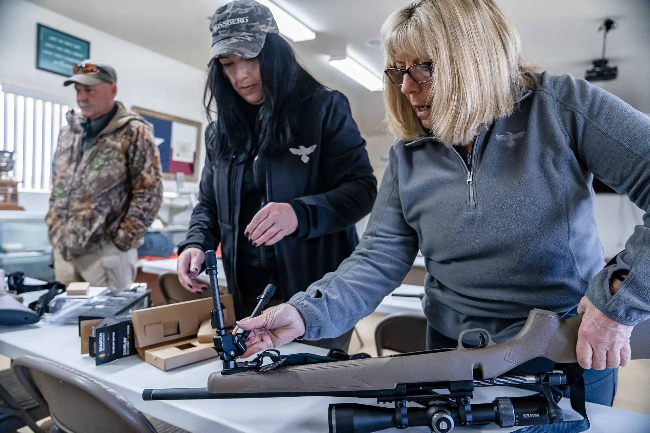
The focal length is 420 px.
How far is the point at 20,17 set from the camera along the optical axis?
349 centimetres

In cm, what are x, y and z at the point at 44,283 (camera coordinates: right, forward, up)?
(-117, 177, -28)

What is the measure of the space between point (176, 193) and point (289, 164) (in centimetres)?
338

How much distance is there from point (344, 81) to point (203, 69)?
5.42ft

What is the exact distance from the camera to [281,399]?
83 cm

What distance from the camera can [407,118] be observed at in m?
0.99

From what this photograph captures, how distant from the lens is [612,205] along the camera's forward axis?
22.5 feet

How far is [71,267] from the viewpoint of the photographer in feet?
7.52

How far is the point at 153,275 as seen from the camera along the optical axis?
294 centimetres

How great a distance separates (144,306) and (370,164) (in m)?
0.90

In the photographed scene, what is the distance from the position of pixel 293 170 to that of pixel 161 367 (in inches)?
25.1

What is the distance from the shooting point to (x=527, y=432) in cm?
67

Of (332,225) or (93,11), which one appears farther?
(93,11)

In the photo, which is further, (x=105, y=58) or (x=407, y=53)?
(x=105, y=58)

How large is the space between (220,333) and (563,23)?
14.1 feet

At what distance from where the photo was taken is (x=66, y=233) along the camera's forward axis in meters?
2.22

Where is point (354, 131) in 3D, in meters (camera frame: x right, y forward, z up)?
(0.09, 1.31, 0.26)

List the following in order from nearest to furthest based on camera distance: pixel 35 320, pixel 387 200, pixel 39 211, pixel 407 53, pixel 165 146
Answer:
pixel 407 53 < pixel 387 200 < pixel 35 320 < pixel 39 211 < pixel 165 146

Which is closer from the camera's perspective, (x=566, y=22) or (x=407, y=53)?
(x=407, y=53)

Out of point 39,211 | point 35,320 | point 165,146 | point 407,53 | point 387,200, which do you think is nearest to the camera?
point 407,53

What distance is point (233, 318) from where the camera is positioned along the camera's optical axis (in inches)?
48.6

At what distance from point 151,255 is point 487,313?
3.22 m

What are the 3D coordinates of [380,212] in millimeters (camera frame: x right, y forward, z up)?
(135, 1036, 10)
